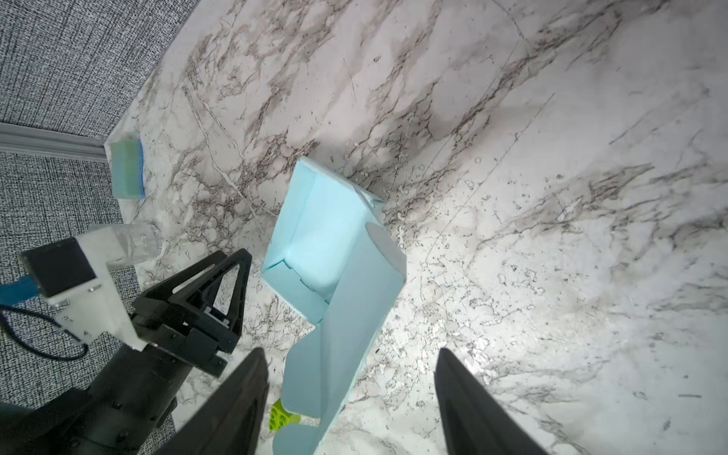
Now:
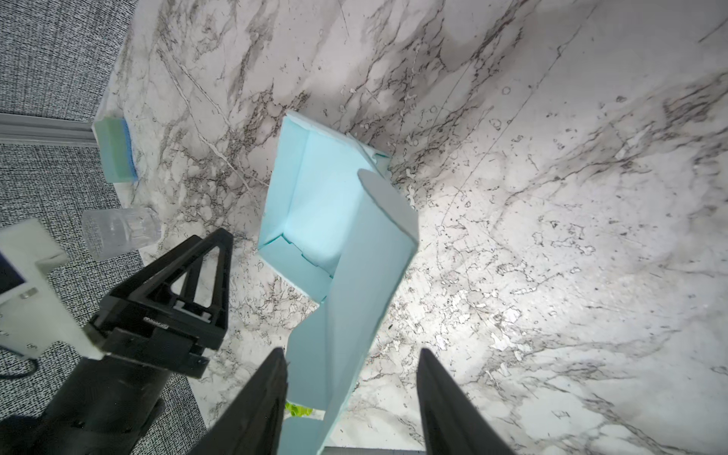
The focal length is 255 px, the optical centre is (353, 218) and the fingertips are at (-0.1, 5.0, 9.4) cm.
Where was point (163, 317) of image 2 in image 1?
[196, 319]
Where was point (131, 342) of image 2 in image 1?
[173, 338]
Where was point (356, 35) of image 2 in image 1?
[362, 102]
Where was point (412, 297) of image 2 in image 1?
[398, 324]
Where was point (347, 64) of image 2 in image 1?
[353, 123]
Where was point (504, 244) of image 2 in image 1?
[475, 282]
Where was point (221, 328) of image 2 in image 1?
[236, 335]
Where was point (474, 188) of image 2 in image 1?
[452, 233]
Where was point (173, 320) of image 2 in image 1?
[203, 322]
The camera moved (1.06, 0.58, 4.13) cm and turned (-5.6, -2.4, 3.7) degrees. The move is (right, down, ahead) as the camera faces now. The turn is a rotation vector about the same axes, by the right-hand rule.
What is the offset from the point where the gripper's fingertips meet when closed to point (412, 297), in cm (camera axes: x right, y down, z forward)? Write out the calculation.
Match in image 1: (398, 324)
Lens distortion: small
Without the rotation = (398, 324) rotated by (5.6, 2.4, -3.7) degrees = (413, 293)
Shift in y = 293 − 297 = -4 px, too small to triangulate
Estimated depth ≈ 25.5 cm
Right of the camera ≈ 6.0 cm
Down from the camera ≈ 7.4 cm
From the fingertips = (right, down, depth) − fingertips = (6.0, 7.4, 25.5) − (-0.1, 5.0, 9.4) = (6.1, 2.4, 16.1) cm
Between the fingers? no
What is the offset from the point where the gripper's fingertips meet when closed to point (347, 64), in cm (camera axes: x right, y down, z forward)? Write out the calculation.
Match in image 1: (353, 123)
Lens distortion: small, but non-square pixels can throw off triangulation
Estimated depth ≈ 25.0 cm
Right of the camera ≈ -0.5 cm
Down from the camera ≈ -14.1 cm
From the fingertips = (right, down, depth) − fingertips = (-0.5, -14.1, 25.0) − (-0.1, 5.0, 9.4) = (-0.4, -19.1, 15.6) cm
Between the fingers? no
